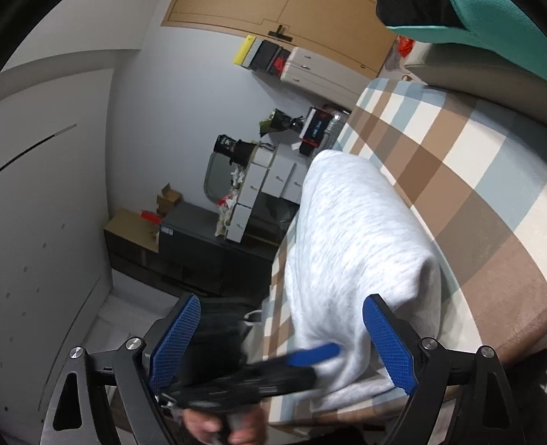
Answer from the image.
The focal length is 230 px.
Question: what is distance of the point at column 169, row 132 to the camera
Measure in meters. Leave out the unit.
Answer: 2.10

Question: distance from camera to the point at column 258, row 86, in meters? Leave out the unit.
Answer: 1.85

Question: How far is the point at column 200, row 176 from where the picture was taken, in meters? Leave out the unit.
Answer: 2.36

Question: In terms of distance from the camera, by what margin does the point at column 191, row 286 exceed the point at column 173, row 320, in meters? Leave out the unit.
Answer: 2.55

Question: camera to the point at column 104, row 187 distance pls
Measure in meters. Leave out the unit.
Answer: 2.27

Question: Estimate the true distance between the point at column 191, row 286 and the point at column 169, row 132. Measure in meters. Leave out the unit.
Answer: 1.83

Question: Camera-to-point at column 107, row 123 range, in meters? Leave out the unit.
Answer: 1.99

